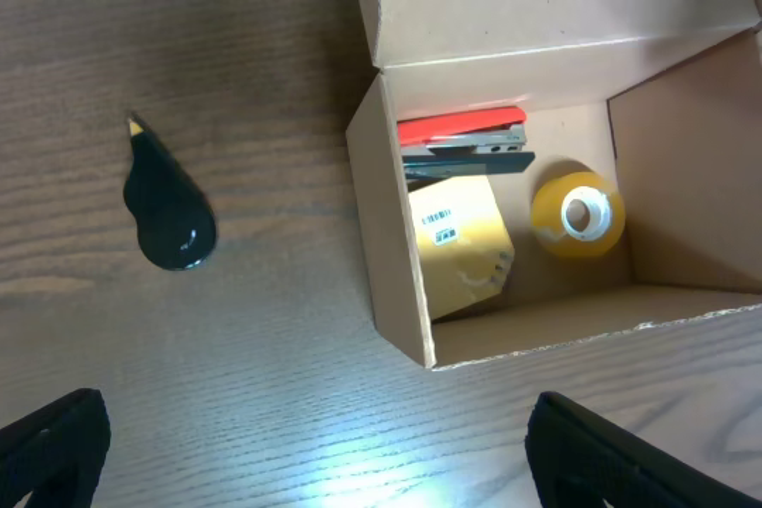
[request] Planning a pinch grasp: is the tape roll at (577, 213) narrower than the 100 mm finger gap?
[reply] yes
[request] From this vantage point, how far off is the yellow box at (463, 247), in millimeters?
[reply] 290 mm
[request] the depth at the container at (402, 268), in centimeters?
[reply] 21.4 cm
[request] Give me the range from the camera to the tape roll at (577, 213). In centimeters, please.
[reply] 30.2 cm
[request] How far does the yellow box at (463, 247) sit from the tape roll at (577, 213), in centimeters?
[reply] 8.4 cm
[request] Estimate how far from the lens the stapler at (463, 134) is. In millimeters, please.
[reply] 284 mm
